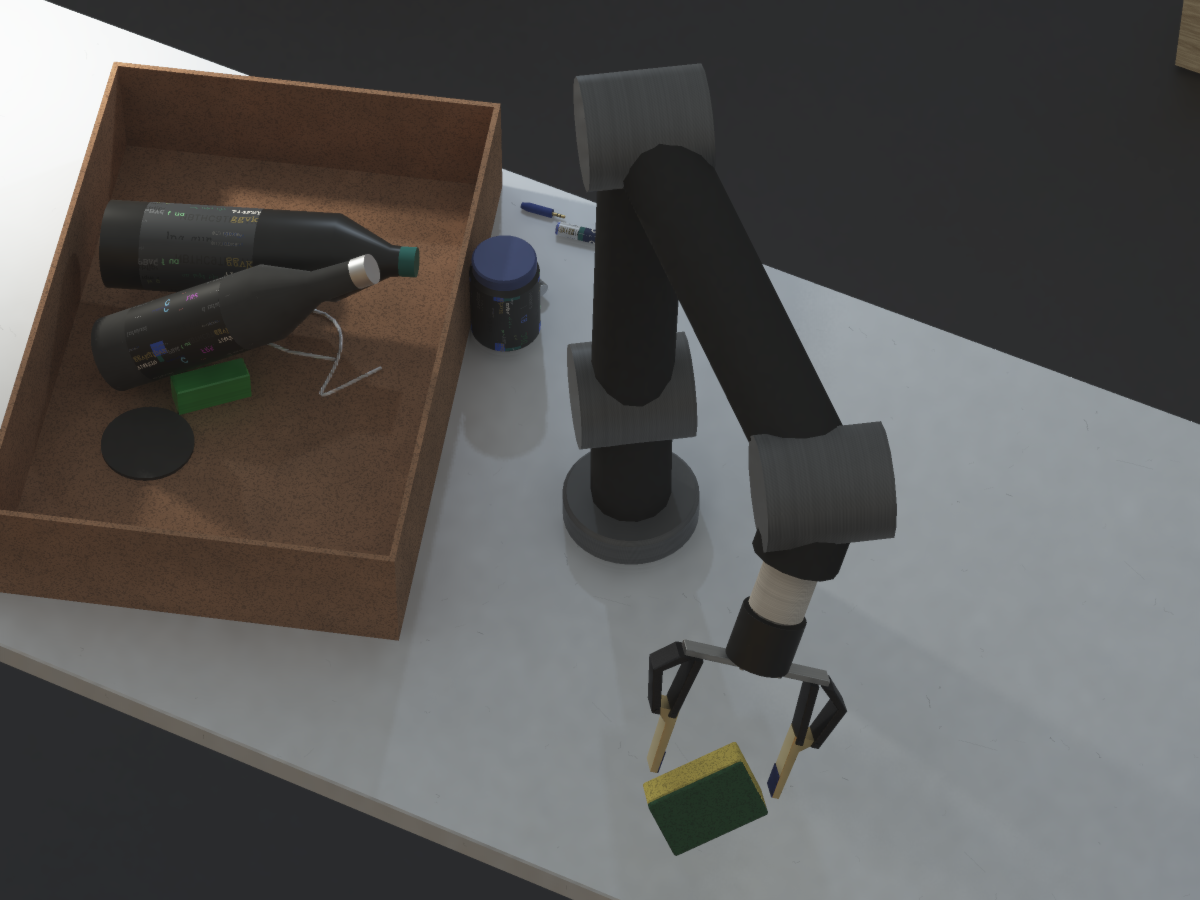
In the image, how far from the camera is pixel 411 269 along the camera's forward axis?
181.43 inches

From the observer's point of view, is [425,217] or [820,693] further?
[425,217]

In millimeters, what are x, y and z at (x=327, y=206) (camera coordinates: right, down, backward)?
(-280, -250, -4799)

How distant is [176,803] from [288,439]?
628 mm

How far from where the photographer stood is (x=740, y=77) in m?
5.771

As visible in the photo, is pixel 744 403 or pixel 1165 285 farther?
pixel 1165 285

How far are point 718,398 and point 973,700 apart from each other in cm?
44.1

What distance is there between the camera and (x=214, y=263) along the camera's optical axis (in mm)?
4606

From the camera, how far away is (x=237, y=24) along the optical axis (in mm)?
5831

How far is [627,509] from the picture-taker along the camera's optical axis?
447.6 cm

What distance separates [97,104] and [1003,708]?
3.939 ft

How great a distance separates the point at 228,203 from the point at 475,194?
29.9 centimetres

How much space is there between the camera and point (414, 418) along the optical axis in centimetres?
461.5

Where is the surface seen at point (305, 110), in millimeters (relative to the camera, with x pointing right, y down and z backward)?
(-301, -346, -4773)

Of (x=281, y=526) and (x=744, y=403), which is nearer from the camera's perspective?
(x=744, y=403)

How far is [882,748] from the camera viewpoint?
4359mm

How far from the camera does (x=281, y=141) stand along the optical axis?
4.814 m
